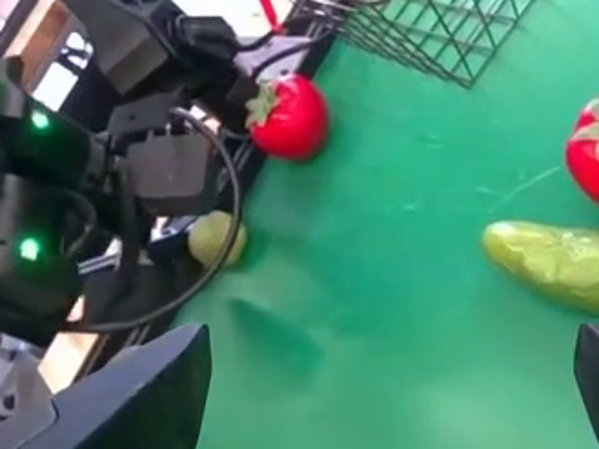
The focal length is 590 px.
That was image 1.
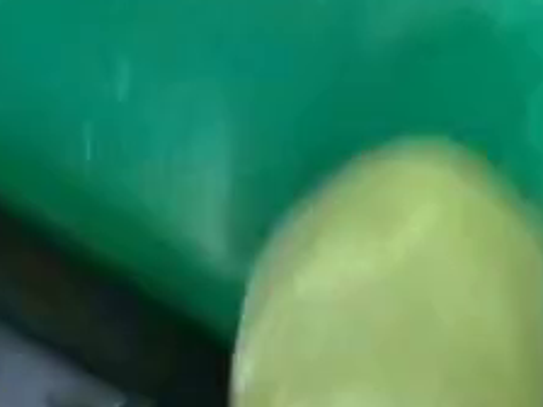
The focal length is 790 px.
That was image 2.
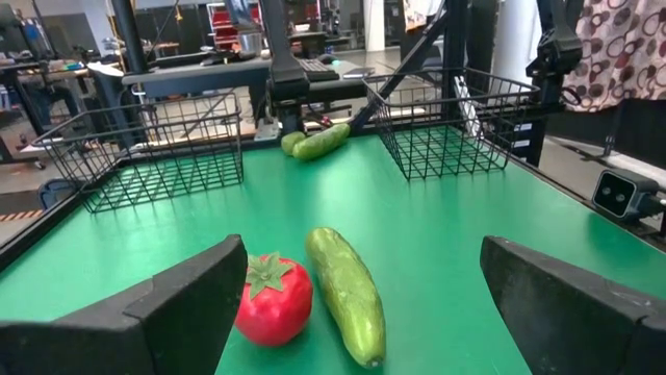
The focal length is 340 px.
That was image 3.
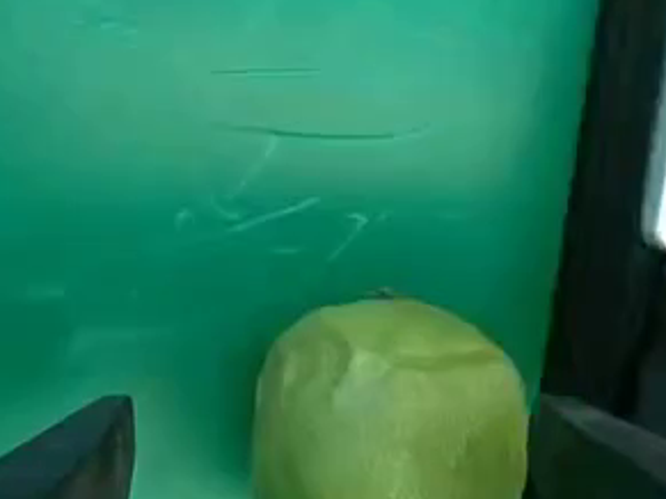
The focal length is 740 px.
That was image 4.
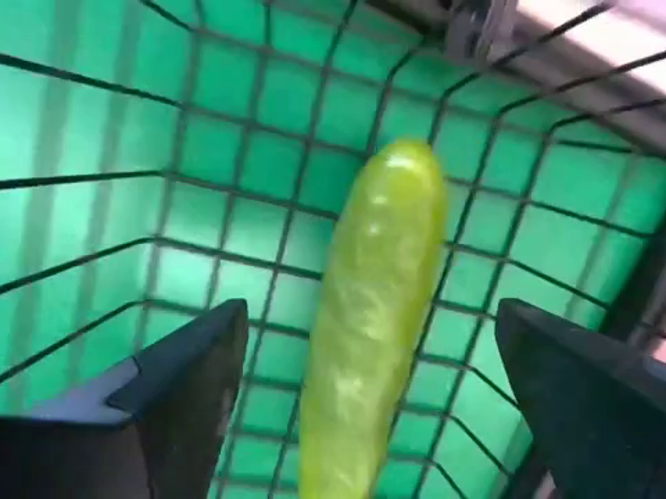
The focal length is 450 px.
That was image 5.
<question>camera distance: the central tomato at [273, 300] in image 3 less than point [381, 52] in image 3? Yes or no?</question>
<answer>Yes</answer>
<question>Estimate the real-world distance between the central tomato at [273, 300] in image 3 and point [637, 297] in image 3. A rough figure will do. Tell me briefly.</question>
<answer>About 9 inches apart.</answer>
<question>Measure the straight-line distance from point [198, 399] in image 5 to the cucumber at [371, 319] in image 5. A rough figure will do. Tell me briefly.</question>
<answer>Roughly 4 inches.</answer>
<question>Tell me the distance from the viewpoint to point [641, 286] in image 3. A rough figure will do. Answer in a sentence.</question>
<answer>The depth is 12 inches.</answer>
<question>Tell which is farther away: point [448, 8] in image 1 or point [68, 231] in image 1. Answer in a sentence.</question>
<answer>It would be point [448, 8] in image 1.</answer>
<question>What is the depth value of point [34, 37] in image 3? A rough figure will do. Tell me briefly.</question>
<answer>Roughly 136 inches from the viewpoint.</answer>
